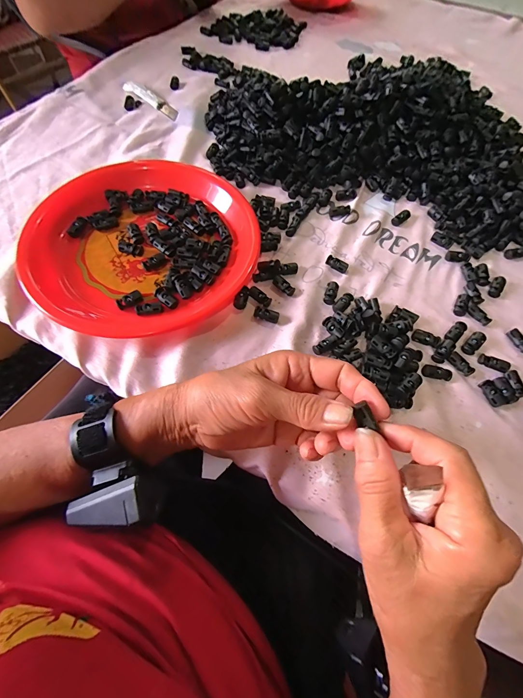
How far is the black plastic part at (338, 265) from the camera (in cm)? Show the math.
Edges: (326, 259), (347, 270)
Actual size: about 2.9 cm
Size in the image = sqrt((347 - 326)^2 + (270 - 259)^2) = 24 px
Focal length: about 310 px
Distance from the camera = focal length * actual size / size in the image = 310 * 2.9 / 24 = 37.5 cm
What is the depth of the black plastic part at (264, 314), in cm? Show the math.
Edges: (253, 311), (279, 318)
Actual size: about 2.9 cm
Size in the image = sqrt((279 - 253)^2 + (318 - 311)^2) = 27 px
Distance from the camera = focal length * actual size / size in the image = 310 * 2.9 / 27 = 33.3 cm
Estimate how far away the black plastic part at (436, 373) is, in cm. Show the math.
Edges: (421, 369), (452, 375)
Actual size: about 3.3 cm
Size in the image = sqrt((452 - 421)^2 + (375 - 369)^2) = 32 px
Distance from the camera = focal length * actual size / size in the image = 310 * 3.3 / 32 = 32.0 cm
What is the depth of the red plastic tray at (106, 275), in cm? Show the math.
Edges: (16, 246), (261, 246)
Actual size: about 28.7 cm
Size in the image = 261 - 16 = 245 px
Distance from the camera = focal length * actual size / size in the image = 310 * 28.7 / 245 = 36.3 cm
